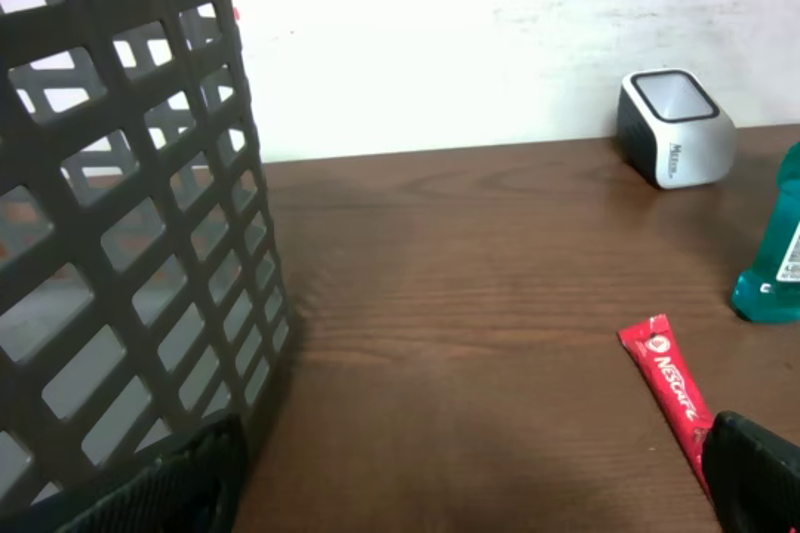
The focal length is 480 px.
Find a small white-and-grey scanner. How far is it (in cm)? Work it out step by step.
Position in the image: (677, 138)
Opposite edges: (617, 128), (734, 128)
Size in the image = 734 - 617 = 117 px
Real size ≈ 12.0 cm
Distance from the camera = focal length × real size / size in the image = 480 × 12.0 / 117 = 49.2 cm
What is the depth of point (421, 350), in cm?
33.0
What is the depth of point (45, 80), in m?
0.244
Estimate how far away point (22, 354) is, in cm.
13.0
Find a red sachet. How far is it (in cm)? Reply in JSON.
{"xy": [648, 339], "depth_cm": 31.3}
